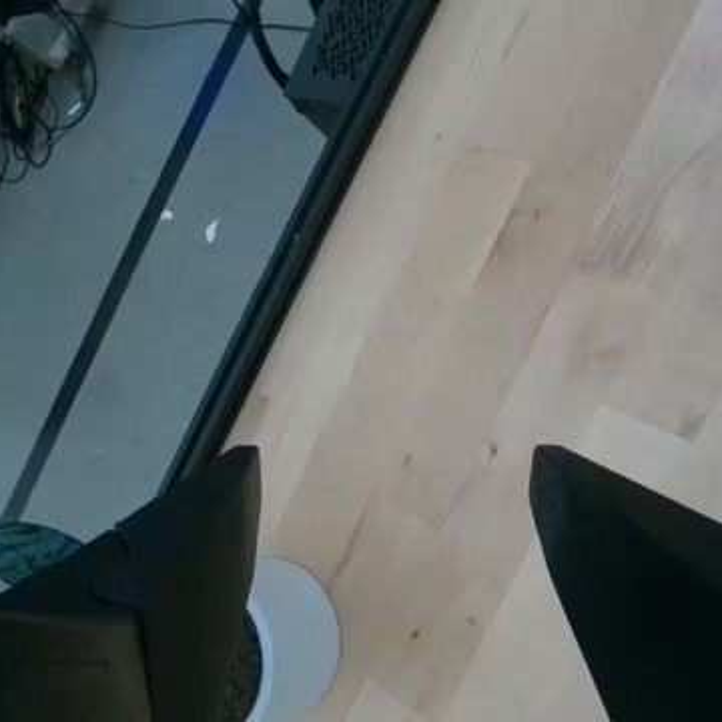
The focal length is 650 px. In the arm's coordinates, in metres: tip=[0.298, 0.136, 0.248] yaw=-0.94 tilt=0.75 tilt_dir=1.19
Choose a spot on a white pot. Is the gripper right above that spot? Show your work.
White pot: at (289, 608)
Where the gripper would land: (584, 523)
Error right in the image ≈ -0.152 m
Error up in the image ≈ -0.044 m
Image right, in the arm's axes = (cos(yaw), sin(yaw)) = (cos(-0.94), sin(-0.94)) = (0.590, -0.808)
Image up, in the arm's axes = (-sin(yaw), cos(yaw)) = (0.808, 0.590)
Move = error right * image right + error up * image up = -0.152 * (0.590, -0.808) + (-0.044) * (0.808, 0.590) = (-0.125, 0.097) m
Goal = tip + move = (0.298, 0.136) + (-0.125, 0.097) = (0.173, 0.233) m
Distance to move = sqrt((-0.125)^2 + 0.097^2) = 0.158 m
Lined up (within 0.02 m)? 0.158 >= 0.02, so no
